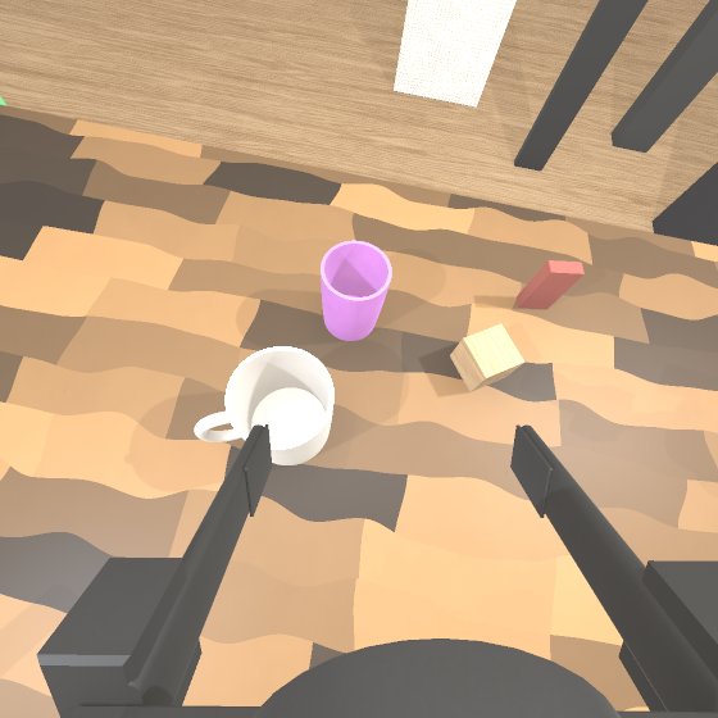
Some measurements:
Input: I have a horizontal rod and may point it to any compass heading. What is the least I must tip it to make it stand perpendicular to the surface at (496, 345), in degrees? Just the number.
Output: 90
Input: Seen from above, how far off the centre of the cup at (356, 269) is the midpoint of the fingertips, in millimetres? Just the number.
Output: 185
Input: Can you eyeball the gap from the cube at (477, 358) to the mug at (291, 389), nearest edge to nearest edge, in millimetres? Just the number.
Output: 146
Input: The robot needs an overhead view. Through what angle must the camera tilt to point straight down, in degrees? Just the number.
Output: 23
